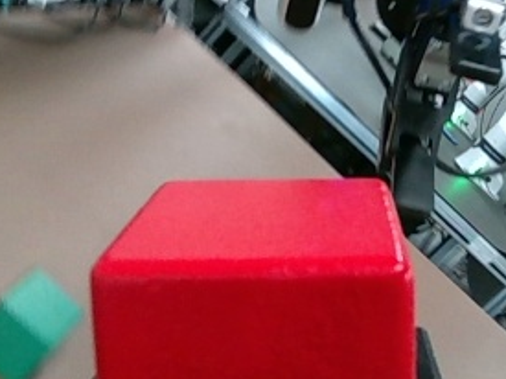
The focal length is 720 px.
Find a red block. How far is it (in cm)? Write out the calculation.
Location: (253, 302)
Edge pixels: (96, 354), (413, 354)
Size in pixels = 413 - 96 = 317 px
Physical size ≈ 4.9 cm
Distance from the camera = focal length × physical size / size in pixels = 720 × 4.9 / 317 = 11.1 cm
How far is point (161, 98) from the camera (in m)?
1.12
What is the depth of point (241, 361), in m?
0.11
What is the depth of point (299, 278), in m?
0.11
